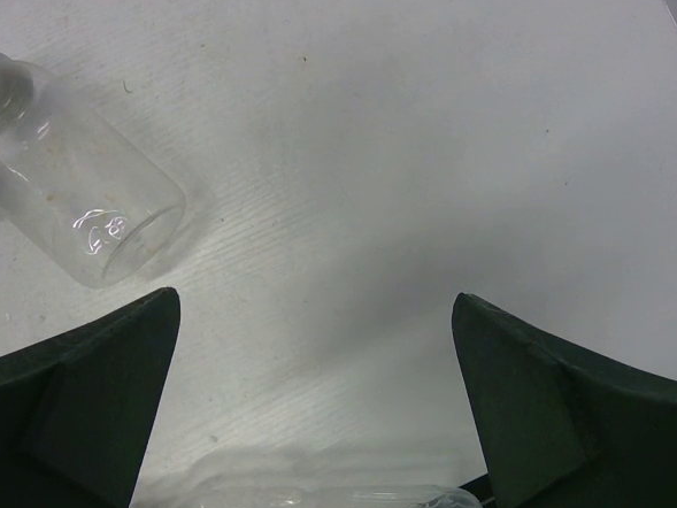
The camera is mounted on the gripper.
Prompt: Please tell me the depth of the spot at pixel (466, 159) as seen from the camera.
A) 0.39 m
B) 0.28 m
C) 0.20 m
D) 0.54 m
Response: B)

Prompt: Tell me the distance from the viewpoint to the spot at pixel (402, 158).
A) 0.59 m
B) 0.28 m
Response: B)

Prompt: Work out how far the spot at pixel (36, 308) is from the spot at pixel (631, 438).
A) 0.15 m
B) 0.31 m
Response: B)

